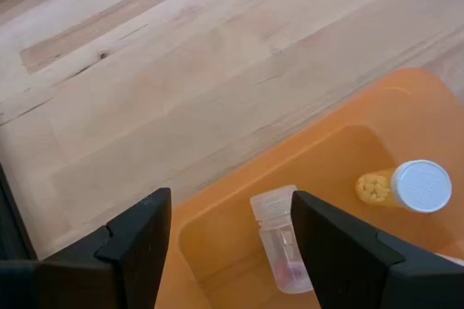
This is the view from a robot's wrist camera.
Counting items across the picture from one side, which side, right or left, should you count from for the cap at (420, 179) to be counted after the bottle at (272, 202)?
left
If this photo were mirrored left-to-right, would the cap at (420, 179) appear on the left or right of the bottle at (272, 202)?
left
